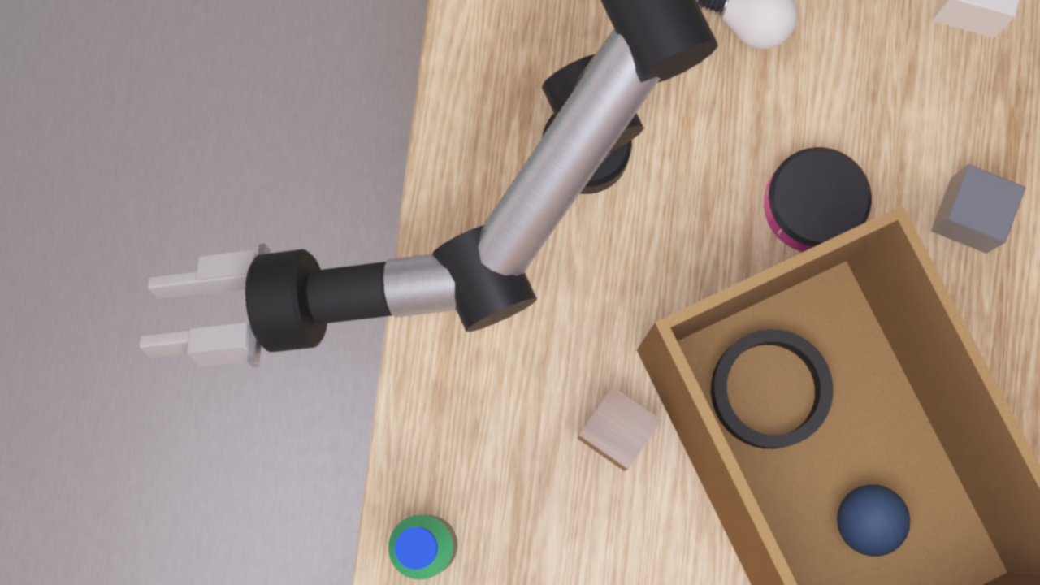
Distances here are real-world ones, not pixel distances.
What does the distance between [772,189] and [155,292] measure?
1.648 feet

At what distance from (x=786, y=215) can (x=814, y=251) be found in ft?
0.479

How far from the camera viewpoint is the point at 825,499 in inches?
45.76

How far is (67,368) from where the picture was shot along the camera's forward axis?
6.261ft

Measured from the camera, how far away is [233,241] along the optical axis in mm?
1935

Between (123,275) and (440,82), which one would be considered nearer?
(440,82)

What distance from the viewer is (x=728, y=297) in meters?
1.020

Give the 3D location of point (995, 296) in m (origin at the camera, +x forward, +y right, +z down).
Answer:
(1.191, 0.399, 0.004)

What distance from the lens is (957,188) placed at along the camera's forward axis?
116.2 centimetres

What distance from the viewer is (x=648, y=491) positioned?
1166mm

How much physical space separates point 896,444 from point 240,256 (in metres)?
0.551

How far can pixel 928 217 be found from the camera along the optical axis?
120.2 centimetres

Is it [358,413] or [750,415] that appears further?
[358,413]

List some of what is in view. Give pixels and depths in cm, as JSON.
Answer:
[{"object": "ball", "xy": [873, 520], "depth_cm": 110.4}]

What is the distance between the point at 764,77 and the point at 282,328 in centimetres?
47.5

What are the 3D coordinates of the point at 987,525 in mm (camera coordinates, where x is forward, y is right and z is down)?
(1148, 377, 188)

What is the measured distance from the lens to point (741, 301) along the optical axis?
3.558ft

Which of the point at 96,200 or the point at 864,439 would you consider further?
the point at 96,200
